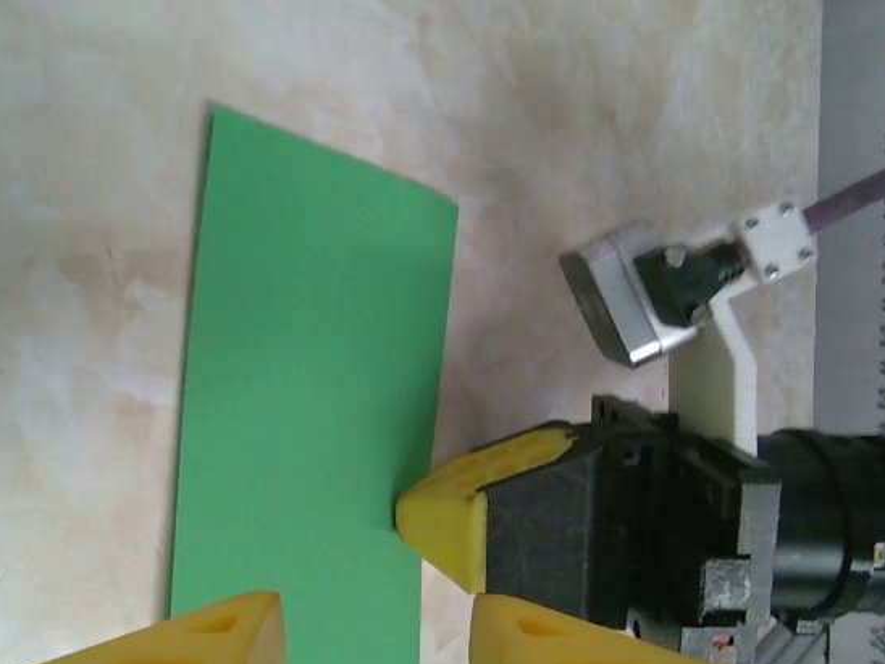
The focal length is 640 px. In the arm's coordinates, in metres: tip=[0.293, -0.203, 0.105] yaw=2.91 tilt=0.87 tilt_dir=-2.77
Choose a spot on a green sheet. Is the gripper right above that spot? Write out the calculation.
Green sheet: at (323, 281)
Where the gripper would land: (125, 528)
Error right in the image ≈ 0.060 m
Error up in the image ≈ 0.069 m
Image right, in the arm's axes = (cos(yaw), sin(yaw)) = (cos(2.91), sin(2.91)) = (-0.973, 0.230)
Image up, in the arm's axes = (-sin(yaw), cos(yaw)) = (-0.230, -0.973)
Move = error right × image right + error up × image up = 0.060 × (-0.973, 0.230) + 0.069 × (-0.230, -0.973) = (-0.074, -0.053) m
New position = tip + move = (0.293, -0.203) + (-0.074, -0.053) = (0.219, -0.256) m
Length of the move = √((-0.074)² + (-0.053)²) = 0.091 m
Lined up (within 0.02 m)? 0.091 ≥ 0.02, so no
